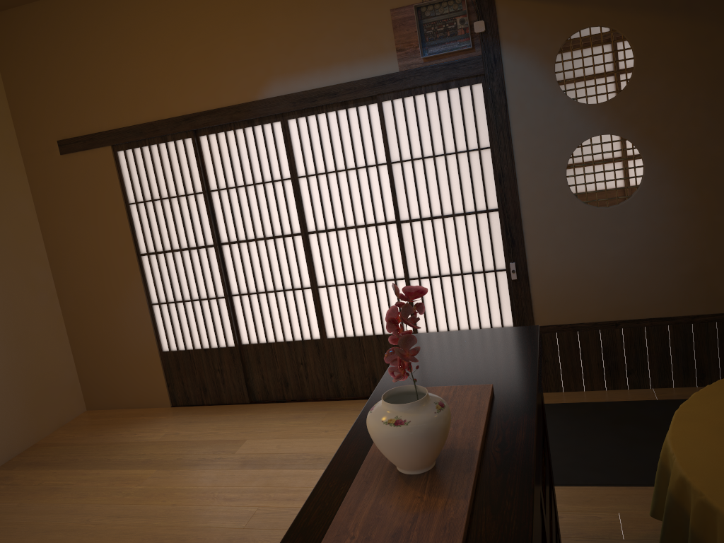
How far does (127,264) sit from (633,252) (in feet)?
11.4

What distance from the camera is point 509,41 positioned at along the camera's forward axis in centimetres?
359

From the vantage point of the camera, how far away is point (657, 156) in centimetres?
351

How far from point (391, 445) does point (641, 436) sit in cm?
244

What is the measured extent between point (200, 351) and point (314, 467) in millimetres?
1542

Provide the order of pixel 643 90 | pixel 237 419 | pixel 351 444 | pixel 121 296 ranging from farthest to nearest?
pixel 121 296, pixel 237 419, pixel 643 90, pixel 351 444

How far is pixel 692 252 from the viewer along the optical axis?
11.7ft

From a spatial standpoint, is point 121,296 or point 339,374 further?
point 121,296

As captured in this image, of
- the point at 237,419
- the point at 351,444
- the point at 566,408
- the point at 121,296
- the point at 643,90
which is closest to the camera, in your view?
the point at 351,444

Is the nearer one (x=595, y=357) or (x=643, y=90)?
(x=643, y=90)

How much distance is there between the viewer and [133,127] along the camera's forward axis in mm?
4372

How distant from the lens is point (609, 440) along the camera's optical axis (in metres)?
3.27

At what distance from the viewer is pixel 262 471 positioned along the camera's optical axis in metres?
3.56

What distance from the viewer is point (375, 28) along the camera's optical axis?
3.79 m

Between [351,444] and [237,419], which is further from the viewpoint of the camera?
[237,419]

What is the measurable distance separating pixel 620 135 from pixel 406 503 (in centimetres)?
290

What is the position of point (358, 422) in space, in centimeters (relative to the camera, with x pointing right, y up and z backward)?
(-1, -47, -173)

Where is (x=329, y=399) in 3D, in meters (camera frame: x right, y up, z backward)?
(-0.23, -1.04, -4.45)

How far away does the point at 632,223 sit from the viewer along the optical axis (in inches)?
142

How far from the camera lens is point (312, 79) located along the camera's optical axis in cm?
396

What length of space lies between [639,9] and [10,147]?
4.30 metres

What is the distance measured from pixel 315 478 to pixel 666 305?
2240 millimetres

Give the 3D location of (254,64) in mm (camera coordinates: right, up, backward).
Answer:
(-691, 1217, -4042)
